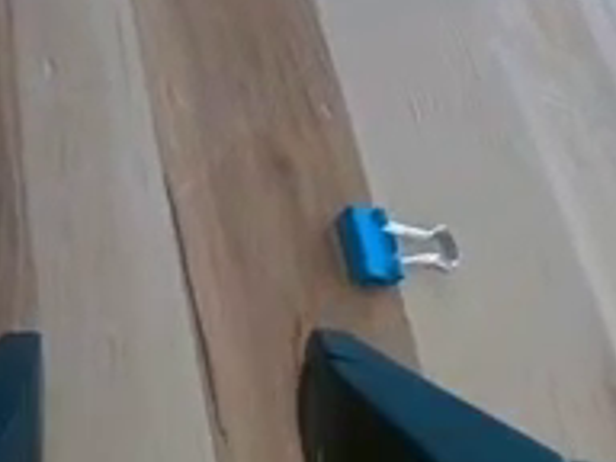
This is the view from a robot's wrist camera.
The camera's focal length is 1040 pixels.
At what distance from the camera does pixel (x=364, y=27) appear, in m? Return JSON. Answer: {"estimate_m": 0.246}
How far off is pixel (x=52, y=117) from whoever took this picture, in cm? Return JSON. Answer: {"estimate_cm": 20.2}
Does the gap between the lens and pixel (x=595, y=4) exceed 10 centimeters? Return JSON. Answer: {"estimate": true}
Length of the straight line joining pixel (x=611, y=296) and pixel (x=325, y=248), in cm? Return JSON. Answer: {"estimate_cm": 6.3}
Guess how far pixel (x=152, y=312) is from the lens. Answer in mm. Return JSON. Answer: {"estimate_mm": 192}
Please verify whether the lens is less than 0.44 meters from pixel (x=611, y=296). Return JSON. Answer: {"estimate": true}
